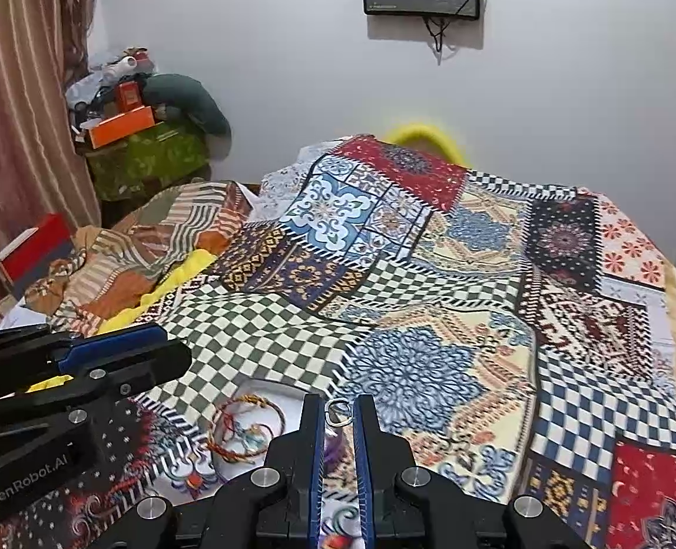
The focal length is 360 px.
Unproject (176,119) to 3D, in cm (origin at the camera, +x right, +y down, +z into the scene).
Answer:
(-69.8, -70.1, 139.1)

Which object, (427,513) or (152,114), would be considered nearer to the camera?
(427,513)

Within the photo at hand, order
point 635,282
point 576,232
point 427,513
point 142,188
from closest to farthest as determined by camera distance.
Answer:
point 427,513 < point 635,282 < point 576,232 < point 142,188

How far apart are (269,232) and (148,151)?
1.167 meters

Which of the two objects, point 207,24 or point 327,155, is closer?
point 327,155

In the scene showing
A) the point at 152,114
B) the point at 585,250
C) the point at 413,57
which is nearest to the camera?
the point at 585,250

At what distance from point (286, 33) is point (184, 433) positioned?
1470 millimetres

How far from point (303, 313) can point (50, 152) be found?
1.692 m

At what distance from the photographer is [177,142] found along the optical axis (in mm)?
1451

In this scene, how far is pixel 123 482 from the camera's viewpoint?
8.73 inches

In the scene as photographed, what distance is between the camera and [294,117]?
145.3 cm

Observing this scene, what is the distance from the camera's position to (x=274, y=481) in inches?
2.74

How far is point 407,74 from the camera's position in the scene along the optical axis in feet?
3.883

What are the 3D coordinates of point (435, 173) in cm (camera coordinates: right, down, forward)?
(19.7, -21.0, 70.7)

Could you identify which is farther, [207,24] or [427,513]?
[207,24]

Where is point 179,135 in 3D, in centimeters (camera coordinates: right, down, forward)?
(-70.0, -64.7, 145.0)

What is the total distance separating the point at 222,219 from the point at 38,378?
88.6 cm

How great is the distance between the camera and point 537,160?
1170mm

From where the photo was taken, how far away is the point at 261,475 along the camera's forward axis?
0.071m

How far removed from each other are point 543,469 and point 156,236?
1.024 metres

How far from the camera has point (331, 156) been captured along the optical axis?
2.091 ft

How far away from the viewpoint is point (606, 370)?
11.98 inches

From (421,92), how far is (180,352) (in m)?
1.333
